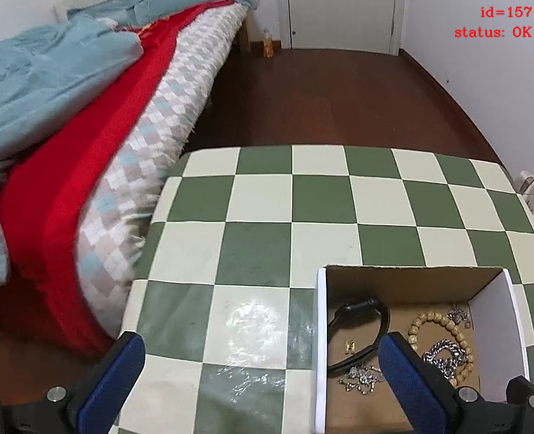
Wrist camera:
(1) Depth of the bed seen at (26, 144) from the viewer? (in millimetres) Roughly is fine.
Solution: 388
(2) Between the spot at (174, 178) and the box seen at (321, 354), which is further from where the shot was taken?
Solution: spot at (174, 178)
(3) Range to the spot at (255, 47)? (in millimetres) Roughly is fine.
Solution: 1954
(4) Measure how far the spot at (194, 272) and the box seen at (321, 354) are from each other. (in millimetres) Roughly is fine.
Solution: 171
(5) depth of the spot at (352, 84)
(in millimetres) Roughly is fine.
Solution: 1514
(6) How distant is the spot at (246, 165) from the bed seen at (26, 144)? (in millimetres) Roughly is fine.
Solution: 437
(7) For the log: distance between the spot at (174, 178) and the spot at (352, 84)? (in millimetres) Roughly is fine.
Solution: 1488
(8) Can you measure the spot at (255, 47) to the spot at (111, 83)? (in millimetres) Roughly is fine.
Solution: 1749
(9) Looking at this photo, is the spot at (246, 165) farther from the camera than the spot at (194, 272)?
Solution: yes
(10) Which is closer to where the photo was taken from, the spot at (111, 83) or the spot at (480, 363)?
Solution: spot at (480, 363)
